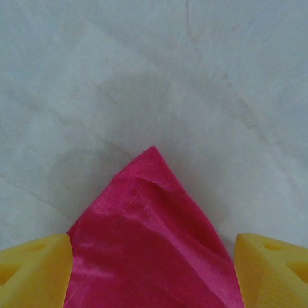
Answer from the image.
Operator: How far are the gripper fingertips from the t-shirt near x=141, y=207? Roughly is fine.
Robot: Roughly 2 centimeters.
